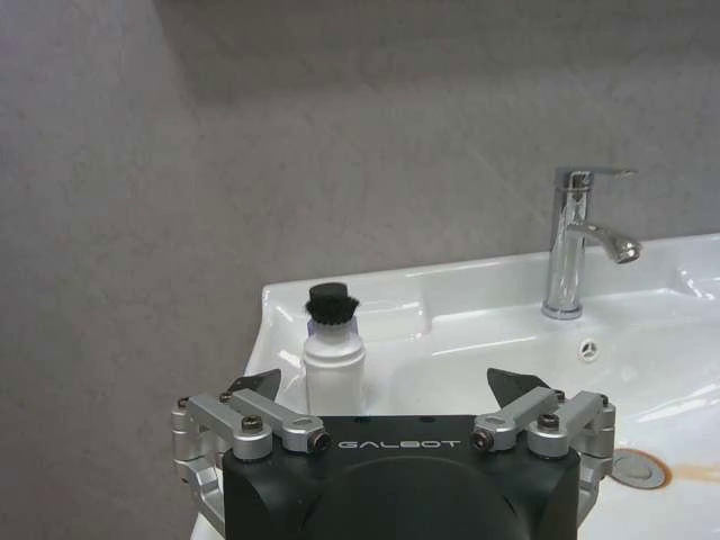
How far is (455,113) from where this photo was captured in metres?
0.565

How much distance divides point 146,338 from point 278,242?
0.229 metres

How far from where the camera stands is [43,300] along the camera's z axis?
0.579m

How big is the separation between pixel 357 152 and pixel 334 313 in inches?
13.93

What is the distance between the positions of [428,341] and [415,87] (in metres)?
0.319

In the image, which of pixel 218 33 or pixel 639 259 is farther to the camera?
pixel 639 259

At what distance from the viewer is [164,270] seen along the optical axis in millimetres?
584

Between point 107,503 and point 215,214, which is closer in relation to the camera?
point 215,214

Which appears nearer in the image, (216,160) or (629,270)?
(216,160)

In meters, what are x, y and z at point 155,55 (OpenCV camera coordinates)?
(-0.243, -0.257, 0.514)

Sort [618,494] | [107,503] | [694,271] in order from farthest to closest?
[107,503] > [694,271] > [618,494]

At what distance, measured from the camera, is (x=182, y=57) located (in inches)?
20.38

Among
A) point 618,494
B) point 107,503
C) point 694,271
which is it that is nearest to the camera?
point 618,494

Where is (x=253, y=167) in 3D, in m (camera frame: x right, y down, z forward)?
(-0.137, -0.136, 0.559)

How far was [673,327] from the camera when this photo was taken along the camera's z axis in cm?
54.0

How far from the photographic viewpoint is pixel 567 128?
58.6 centimetres

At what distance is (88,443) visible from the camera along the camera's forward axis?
64.1cm

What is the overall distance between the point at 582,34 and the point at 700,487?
21.26 inches

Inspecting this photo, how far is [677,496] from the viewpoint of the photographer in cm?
43.9

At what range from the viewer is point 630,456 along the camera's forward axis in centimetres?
49.3

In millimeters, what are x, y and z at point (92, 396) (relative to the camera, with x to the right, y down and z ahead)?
(-384, 175, 622)

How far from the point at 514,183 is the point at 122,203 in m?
0.515

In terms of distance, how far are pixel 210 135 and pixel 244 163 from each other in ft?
0.170
